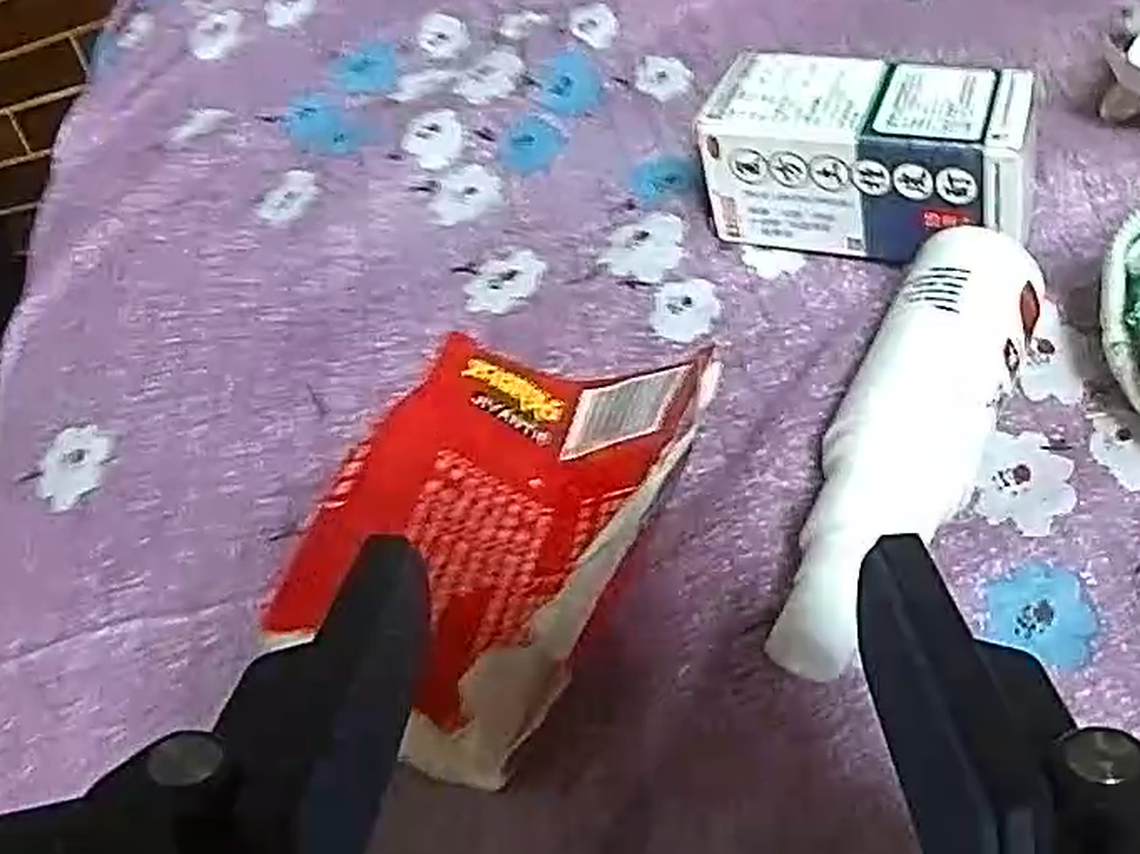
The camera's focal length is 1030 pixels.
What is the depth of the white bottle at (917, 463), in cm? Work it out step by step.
Actual span: about 2.9 cm
Endpoints: (831, 421), (969, 489)
Span in pixels = sqrt((969 - 831)^2 + (489 - 421)^2) = 154 px
Distance from the camera = focal length * actual span / span in pixels = 1030 * 2.9 / 154 = 19.4 cm
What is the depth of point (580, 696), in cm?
17.3
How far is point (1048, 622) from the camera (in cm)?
17.2
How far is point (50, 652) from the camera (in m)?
0.182
